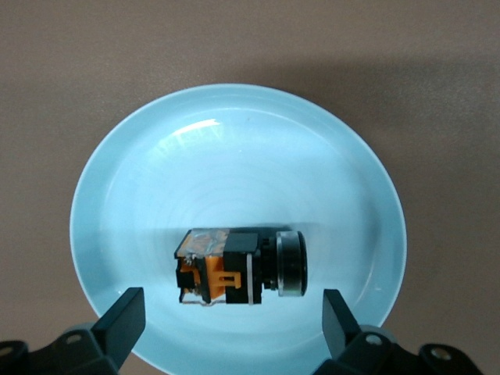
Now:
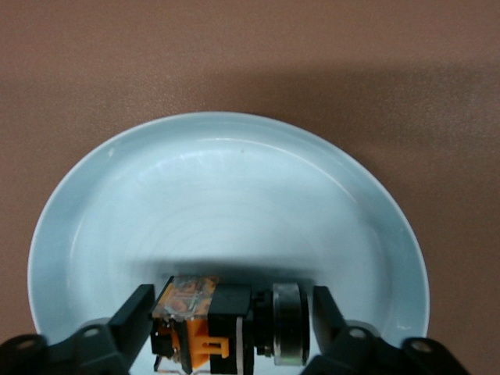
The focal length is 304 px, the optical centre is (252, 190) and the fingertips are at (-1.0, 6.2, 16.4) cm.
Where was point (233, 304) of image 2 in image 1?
[244, 244]
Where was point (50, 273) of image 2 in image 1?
[88, 232]
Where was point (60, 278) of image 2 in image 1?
[97, 239]
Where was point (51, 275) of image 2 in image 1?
[90, 234]
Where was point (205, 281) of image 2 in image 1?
[218, 232]
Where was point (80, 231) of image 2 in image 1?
[110, 193]
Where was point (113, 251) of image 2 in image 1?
[139, 209]
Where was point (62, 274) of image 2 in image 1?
[98, 234]
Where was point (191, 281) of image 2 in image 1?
[207, 233]
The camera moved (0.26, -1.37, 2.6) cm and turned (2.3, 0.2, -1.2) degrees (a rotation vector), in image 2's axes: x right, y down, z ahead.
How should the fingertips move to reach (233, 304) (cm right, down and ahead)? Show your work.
Same point in image 1: (244, 244)
Lens distortion: small
Corrected for the turn = (244, 244) rotated by (-2.3, -0.2, 1.2) degrees = (242, 256)
Shift in y = 256 - 304 = -48 px
Pixels from centre = 256 - 190 = 66 px
Depth = (focal length * move down - pixels from centre * move ahead) / shift = (304 * (-1.37) - 66 * 2.6) / (-48) = (-416.48 - 171.6) / (-48) = -588.08 / (-48) = 12.3 cm
Right of the camera = (x - centre x) * depth / focal length = (233 - 252) * 12.3 / 304 = -0.8 cm
Down from the camera = (y - centre y) * depth / focal length = (304 - 190) * 12.3 / 304 = 4.6 cm
Offset = (right, down, depth) - fingertips = (-0.8, 4.6, 12.3) - (-1.0, 6.2, 16.4) = (0.2, -1.6, -4.1) cm
If I closed now, would that point be between the fingertips? no
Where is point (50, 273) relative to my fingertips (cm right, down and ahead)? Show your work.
Same point in image 1: (88, 232)
Lens distortion: small
Corrected for the turn = (88, 232) rotated by (-2.3, -0.2, 1.2) degrees = (85, 241)
Shift in x = 85 - 50 = 35 px
Pixels from centre = 85 - 252 = -167 px
Depth = (focal length * move right - pixels from centre * move ahead) / shift = (304 * 0.26 - (-167) * 2.6) / 35 = (79.04 - (-434.2)) / 35 = 513.24 / 35 = 14.7 cm
Right of the camera = (x - centre x) * depth / focal length = (50 - 252) * 14.7 / 304 = -9.8 cm
Down from the camera = (y - centre y) * depth / focal length = (273 - 190) * 14.7 / 304 = 4.0 cm
Offset = (right, down, depth) - fingertips = (-9.8, 4.0, 14.7) - (-1.0, 6.2, 16.4) = (-8.8, -2.2, -1.7) cm
If I closed now, would that point be between the fingertips? no
